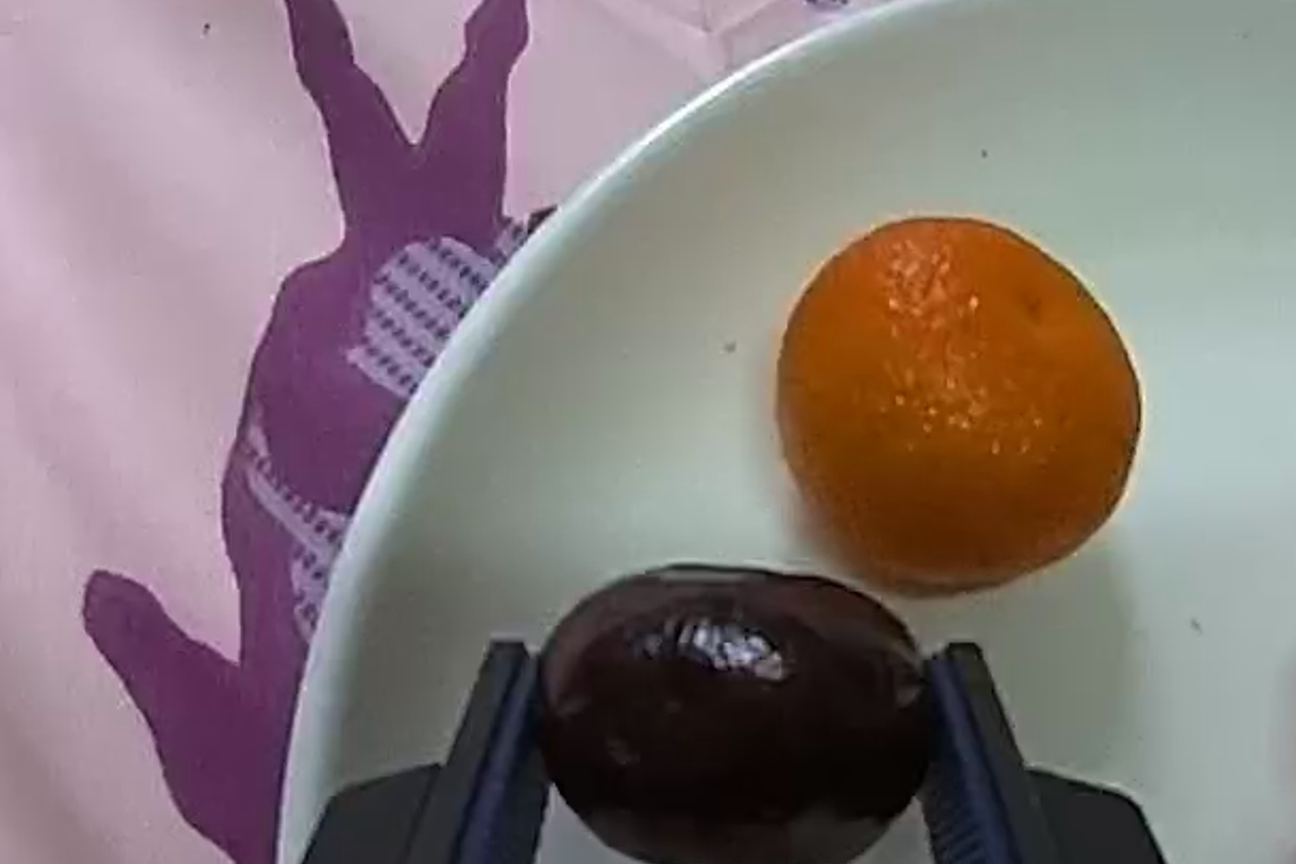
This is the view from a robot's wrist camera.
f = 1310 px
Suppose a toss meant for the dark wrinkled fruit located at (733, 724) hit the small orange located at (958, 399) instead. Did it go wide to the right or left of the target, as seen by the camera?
Right.

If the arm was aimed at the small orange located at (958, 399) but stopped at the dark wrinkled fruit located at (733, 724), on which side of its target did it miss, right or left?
Left.

